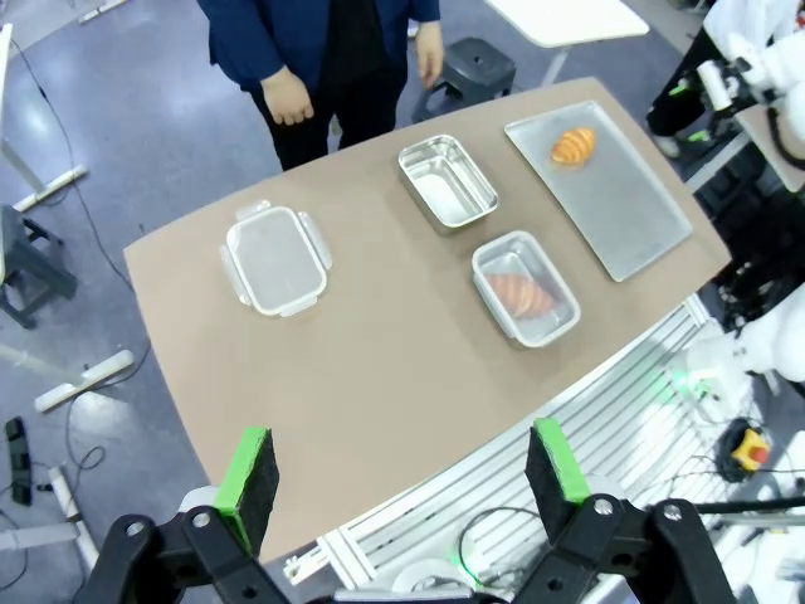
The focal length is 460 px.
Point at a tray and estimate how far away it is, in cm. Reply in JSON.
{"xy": [616, 200], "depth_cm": 90.2}
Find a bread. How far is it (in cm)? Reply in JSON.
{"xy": [521, 296], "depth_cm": 78.4}
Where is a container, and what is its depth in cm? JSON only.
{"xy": [454, 194], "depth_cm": 84.9}
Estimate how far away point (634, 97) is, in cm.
235.0
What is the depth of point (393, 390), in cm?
71.0
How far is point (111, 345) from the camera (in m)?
1.53
